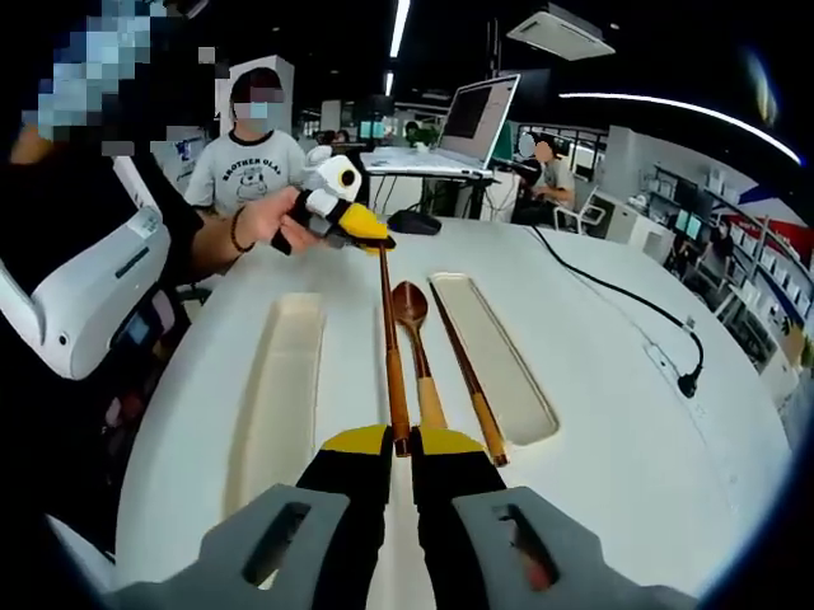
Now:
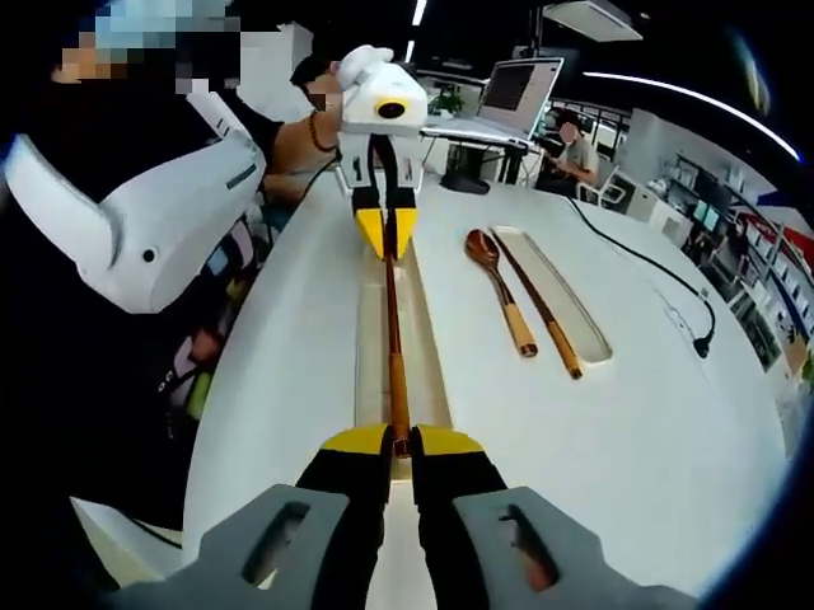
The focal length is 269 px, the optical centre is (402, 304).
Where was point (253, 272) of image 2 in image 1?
[179, 332]
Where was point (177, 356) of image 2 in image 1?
[108, 413]
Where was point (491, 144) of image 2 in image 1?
[446, 177]
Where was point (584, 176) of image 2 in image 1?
[560, 198]
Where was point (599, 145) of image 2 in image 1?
[578, 167]
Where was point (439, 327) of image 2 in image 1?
[334, 404]
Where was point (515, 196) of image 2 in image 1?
[472, 233]
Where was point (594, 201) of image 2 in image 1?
[573, 225]
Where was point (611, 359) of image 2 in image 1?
[555, 433]
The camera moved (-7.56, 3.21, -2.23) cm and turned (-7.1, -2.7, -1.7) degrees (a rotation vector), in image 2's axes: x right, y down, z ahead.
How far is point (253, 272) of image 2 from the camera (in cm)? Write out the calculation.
In image 1: (179, 332)
Lens distortion: too large to triangulate
Depth ≈ 26.0 cm
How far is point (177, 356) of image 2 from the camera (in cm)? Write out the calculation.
In image 1: (108, 413)
Lens distortion: too large to triangulate
Depth ≈ 14.4 cm
